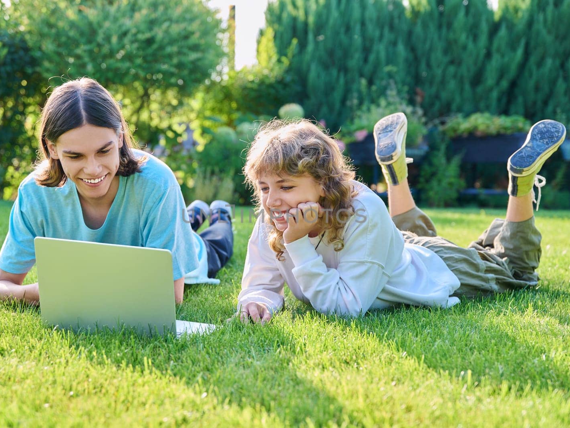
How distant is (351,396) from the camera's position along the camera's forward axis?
1.54m

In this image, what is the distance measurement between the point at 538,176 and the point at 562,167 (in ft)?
20.5

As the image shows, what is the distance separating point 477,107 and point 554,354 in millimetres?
8163

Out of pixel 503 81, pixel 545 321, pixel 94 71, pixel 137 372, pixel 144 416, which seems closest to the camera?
pixel 144 416

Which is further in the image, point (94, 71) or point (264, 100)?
point (264, 100)

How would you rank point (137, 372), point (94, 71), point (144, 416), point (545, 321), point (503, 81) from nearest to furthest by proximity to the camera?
point (144, 416)
point (137, 372)
point (545, 321)
point (94, 71)
point (503, 81)

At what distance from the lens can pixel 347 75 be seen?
961 centimetres

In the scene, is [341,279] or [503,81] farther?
[503,81]

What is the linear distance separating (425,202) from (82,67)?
18.7ft

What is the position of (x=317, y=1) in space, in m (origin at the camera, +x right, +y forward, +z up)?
(0.57, 9.83, 3.77)

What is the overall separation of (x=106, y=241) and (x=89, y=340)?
0.72 meters

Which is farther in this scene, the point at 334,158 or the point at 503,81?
the point at 503,81

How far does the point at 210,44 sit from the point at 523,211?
6310mm

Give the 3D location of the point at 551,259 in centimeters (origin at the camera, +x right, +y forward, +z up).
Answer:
(181, 379, -31)

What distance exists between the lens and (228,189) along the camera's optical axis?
7.42m

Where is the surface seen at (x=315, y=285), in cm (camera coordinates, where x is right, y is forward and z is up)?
(13, 230, -30)

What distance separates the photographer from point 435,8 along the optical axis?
30.7 feet

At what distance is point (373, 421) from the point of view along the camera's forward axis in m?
1.41

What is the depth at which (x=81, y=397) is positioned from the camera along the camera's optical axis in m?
1.52

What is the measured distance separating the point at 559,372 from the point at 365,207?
0.96 m

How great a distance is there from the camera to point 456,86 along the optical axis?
9.31 meters

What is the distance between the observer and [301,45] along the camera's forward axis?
9.94 metres

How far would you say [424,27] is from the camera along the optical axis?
31.1 ft
